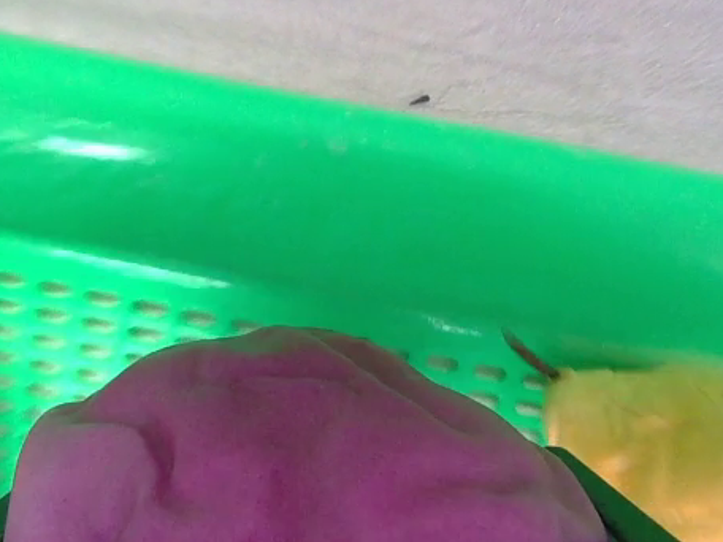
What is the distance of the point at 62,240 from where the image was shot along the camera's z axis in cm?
14.1

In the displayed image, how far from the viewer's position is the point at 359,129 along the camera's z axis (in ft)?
0.465

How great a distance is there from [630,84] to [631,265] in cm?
4.1

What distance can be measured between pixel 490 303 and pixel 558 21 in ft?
0.210

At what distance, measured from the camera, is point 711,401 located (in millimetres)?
118

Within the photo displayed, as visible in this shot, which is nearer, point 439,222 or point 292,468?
point 292,468

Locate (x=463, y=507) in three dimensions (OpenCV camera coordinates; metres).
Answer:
(0.011, 0.027, 0.071)

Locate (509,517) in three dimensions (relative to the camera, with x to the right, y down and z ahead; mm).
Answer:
(16, 28, 71)

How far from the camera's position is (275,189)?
5.62 inches

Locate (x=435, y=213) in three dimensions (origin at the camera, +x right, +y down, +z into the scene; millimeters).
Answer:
(17, -13, 146)

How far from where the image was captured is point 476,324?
151 mm

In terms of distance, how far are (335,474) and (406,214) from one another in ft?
0.271

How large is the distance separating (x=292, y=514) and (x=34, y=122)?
0.114 meters

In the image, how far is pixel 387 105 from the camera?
0.141m

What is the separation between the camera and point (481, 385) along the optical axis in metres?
0.153

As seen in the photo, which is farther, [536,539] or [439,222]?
[439,222]

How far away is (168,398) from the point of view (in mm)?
81

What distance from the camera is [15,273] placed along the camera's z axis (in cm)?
14.1

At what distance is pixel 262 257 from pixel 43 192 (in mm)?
53

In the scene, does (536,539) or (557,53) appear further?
(557,53)
